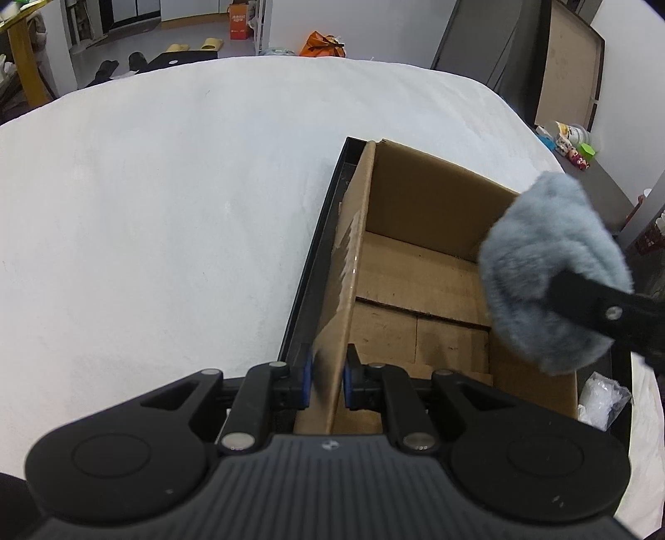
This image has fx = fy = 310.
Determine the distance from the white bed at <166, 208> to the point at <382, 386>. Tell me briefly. Around 249 mm, point to point.
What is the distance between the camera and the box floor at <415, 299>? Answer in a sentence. It's 227 mm away.
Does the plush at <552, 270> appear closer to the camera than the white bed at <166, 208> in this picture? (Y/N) Y
